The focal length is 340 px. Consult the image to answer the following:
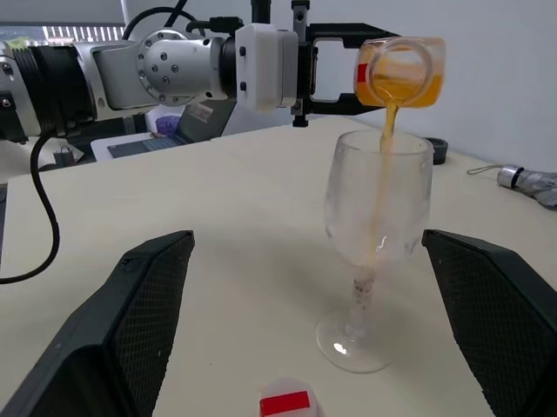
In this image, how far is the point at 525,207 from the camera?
1.663 ft

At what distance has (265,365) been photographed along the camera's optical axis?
27.2cm

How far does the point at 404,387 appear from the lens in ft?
0.837

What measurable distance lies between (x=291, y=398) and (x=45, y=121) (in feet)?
0.870

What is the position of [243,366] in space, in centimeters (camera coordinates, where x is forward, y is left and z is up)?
(27.2, 2.4, -12.6)

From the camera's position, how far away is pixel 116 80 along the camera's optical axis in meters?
0.267

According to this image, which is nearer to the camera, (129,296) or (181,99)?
(129,296)

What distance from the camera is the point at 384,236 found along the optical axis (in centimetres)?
21.9

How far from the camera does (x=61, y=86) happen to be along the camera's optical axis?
245 millimetres

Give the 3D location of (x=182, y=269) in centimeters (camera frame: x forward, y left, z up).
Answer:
(9.2, 2.5, -1.6)

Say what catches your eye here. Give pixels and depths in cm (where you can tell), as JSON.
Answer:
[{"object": "wine glass", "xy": [376, 222]}, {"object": "cap", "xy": [285, 403], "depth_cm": 23.5}]

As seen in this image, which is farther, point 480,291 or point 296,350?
point 296,350

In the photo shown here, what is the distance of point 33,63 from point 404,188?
261 mm

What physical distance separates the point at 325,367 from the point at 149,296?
23.8cm

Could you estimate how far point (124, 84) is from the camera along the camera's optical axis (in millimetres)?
270

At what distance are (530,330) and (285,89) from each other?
208mm

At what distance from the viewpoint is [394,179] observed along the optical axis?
20.1cm
